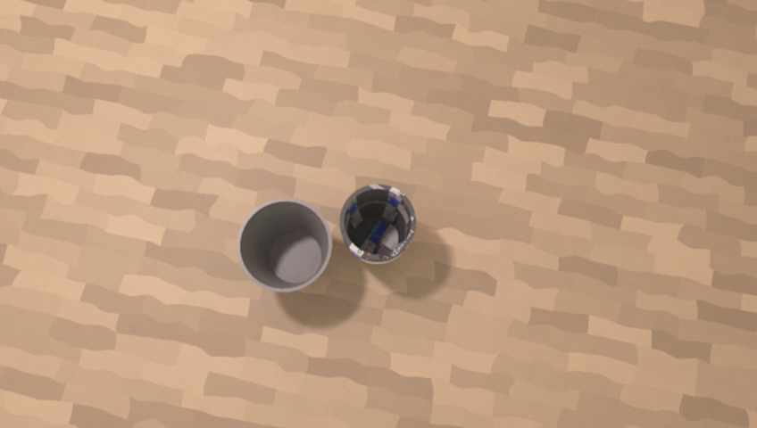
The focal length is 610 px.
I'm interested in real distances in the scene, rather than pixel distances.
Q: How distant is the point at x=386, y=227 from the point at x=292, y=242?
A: Roughly 4.0 inches.
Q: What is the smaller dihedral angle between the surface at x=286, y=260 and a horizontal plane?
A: Roughly 0°.
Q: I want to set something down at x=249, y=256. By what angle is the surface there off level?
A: Roughly 82°.
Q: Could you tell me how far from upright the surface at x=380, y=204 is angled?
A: Roughly 5°.
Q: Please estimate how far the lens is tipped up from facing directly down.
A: Roughly 11°.
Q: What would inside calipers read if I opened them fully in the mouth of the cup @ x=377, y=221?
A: Roughly 2.4 inches.
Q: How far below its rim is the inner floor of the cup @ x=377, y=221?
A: Roughly 3.7 inches.
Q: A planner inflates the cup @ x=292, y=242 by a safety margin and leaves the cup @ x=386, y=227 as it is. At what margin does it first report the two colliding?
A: Roughly 0.4 inches.
